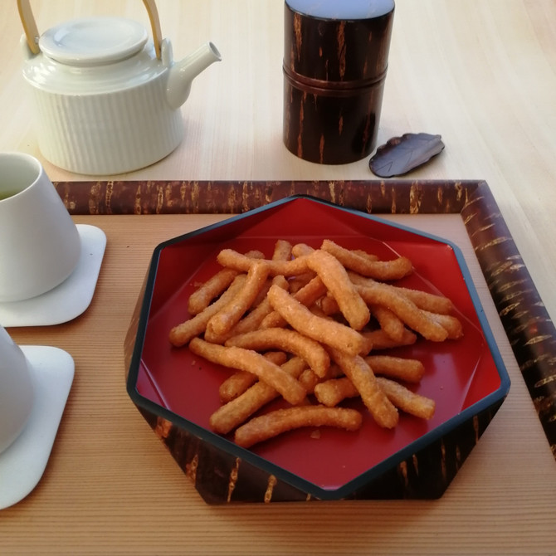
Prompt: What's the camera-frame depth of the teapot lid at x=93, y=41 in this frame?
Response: 570 mm.

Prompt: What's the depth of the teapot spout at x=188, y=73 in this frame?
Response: 588 mm.

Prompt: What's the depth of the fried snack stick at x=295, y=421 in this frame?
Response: 420 mm.

